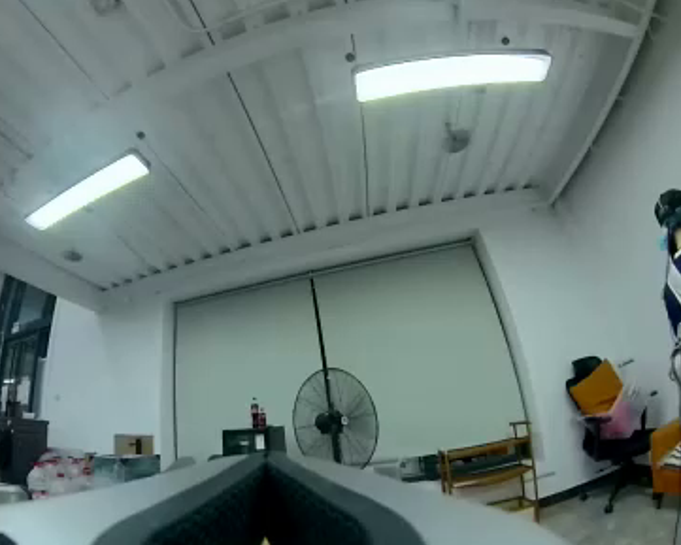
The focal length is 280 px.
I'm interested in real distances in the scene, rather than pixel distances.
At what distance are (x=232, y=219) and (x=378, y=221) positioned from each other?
1476 mm

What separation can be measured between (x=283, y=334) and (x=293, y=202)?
1330 millimetres

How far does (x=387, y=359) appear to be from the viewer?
8.762 feet

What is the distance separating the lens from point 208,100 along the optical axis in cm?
158.0

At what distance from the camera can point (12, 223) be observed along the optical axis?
1.62 m

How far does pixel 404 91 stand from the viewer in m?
1.46

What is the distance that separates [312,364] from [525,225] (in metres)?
2.66

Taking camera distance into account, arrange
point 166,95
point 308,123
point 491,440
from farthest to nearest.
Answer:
point 491,440
point 308,123
point 166,95

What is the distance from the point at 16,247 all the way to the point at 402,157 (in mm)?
3914

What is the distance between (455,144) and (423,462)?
2.51m

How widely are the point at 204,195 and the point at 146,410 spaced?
2.36 meters

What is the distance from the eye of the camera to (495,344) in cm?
262.3

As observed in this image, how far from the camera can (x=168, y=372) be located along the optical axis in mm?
2667

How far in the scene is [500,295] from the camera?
106.52 inches

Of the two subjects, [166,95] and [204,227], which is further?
[204,227]

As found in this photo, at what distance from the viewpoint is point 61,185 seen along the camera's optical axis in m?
1.60

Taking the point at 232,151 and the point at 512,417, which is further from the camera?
the point at 512,417

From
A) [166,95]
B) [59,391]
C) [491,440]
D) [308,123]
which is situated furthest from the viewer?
[59,391]

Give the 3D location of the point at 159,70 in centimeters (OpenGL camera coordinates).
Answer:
(-96.4, 123.6, -130.2)

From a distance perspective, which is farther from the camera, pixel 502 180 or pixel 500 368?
pixel 502 180

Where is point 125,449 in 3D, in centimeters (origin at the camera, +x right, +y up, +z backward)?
(-220.6, -185.1, -206.1)

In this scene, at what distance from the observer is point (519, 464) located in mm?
1880

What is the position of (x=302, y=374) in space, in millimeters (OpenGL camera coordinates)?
(-348, -997, -2657)
